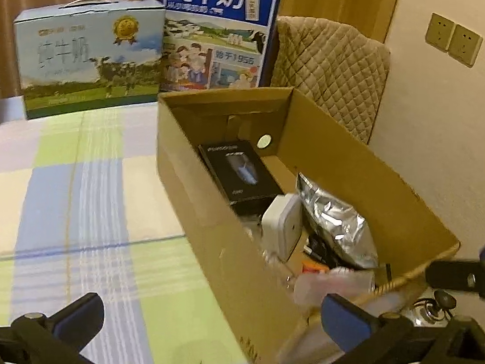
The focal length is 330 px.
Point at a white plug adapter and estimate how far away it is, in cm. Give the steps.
Location: (282, 225)
Endpoints: (282, 195), (282, 262)
Size in the image = 262 - 195 = 67 px
Physical size ≈ 7.8 cm
Depth = focal length * physical size / size in the image = 330 * 7.8 / 67 = 38.4 cm
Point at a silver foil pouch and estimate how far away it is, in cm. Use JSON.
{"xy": [337, 223], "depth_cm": 38.0}
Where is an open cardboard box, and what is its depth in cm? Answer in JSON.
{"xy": [390, 186], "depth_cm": 34.5}
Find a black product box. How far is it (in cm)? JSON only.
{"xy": [244, 174], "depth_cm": 43.1}
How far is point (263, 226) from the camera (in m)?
0.38
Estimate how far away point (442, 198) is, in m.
0.73
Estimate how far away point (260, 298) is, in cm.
24.4
